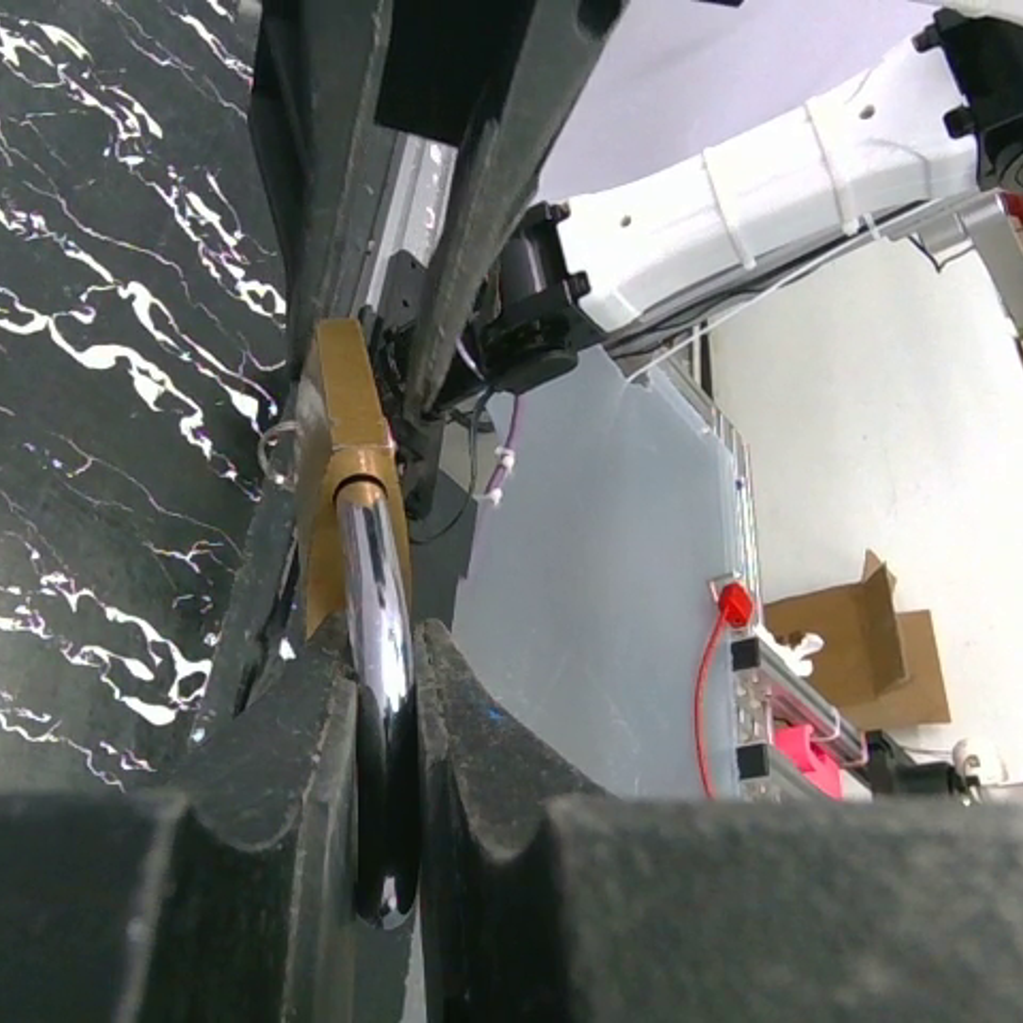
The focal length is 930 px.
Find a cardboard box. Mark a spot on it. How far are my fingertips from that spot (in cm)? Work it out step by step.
Where the fingertips would meet: at (386, 630), depth ≈ 14.9 cm
Cardboard box: at (879, 676), depth ≈ 204.2 cm
Ahead = object depth - fingertip depth = 204.2 - 14.9 = 189.3 cm
Right of the fingertips ≈ 106.8 cm
Down from the fingertips ≈ 33.1 cm
Straight-line distance = √(ahead² + right² + down²) = √(189.3² + 106.8² + 33.1²) = 219.9 cm
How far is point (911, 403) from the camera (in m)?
2.598
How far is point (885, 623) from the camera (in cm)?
210.0
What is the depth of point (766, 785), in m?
0.810
